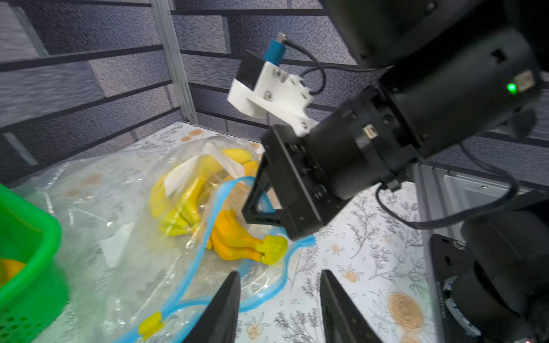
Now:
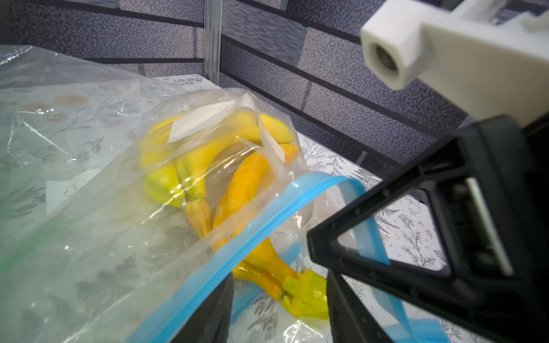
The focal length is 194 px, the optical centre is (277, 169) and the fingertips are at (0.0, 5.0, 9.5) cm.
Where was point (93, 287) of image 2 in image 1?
[145, 292]
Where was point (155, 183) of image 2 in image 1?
[168, 223]
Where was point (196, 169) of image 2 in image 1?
[190, 206]
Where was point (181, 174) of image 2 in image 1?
[181, 212]
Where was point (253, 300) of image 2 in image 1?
[249, 269]
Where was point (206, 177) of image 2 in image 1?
[198, 208]
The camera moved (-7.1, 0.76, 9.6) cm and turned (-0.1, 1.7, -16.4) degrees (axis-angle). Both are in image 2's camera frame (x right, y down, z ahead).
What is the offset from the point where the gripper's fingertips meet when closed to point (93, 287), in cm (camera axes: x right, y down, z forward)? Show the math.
Same point in image 1: (145, 292)
Lens distortion: small, but non-square pixels can throw off triangulation
Depth ≈ 15.0 cm
Right of the camera ≈ -14.3 cm
Down from the camera ≈ 8.6 cm
From the fingertips = (right, down, depth) - fingertips = (-14.3, 8.6, 15.0) - (0.0, 5.0, 9.5) = (-14.3, 3.6, 5.5) cm
Between the fingers? no
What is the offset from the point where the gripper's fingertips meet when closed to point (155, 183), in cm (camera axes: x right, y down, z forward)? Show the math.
Same point in image 1: (168, 223)
Lens distortion: small
With the camera's turn undone = (168, 223) rotated by (0.1, -1.7, 16.4) degrees = (149, 189)
Shift in x = 149 - 155 = -6 px, too small to triangulate
Depth ≈ 18.4 cm
Right of the camera = (x - centre x) · depth / focal length = (155 - 277) · 18.4 / 194 = -11.6 cm
Down from the camera = (y - centre y) · depth / focal length = (183 - 169) · 18.4 / 194 = 1.3 cm
From the fingertips = (right, down, depth) - fingertips = (-11.6, 1.3, 18.4) - (0.0, 5.0, 9.5) = (-11.6, -3.7, 8.9) cm
Between the fingers? no
